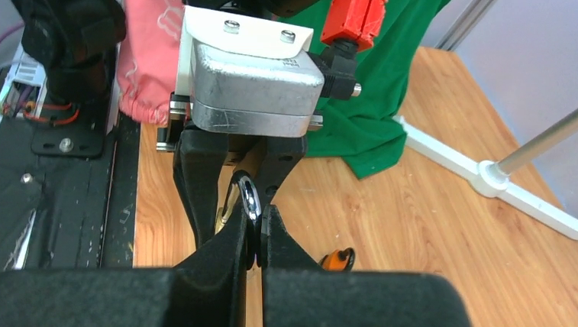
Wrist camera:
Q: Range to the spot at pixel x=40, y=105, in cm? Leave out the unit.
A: 37.5
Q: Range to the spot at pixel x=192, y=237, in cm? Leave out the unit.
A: 35.1
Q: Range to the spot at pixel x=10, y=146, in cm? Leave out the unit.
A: 33.5
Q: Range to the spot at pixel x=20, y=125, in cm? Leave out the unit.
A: 35.2
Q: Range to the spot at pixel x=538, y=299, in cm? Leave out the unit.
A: 46.3
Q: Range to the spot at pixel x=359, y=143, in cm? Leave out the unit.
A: 49.2
